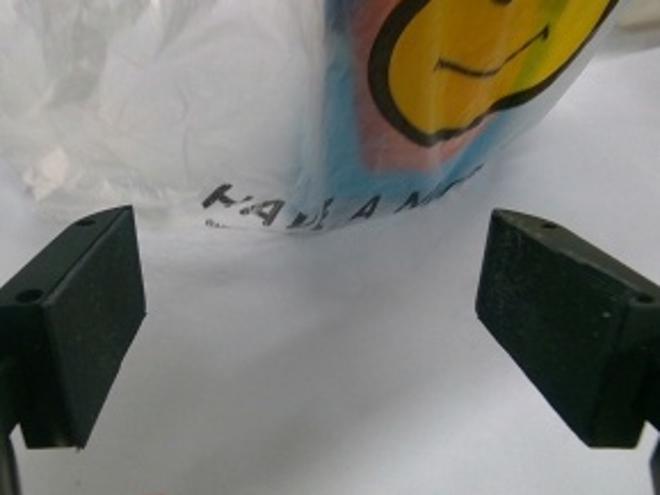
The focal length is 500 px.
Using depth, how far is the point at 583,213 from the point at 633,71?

16.0 centimeters

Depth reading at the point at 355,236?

21.7 centimeters

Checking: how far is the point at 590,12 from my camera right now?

18.7 centimeters

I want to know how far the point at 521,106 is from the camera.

21.7 centimeters

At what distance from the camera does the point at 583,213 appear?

25.4 centimeters

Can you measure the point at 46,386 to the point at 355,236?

15.8 centimeters

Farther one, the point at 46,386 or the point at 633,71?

the point at 633,71

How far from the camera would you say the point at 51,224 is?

19.1 centimeters

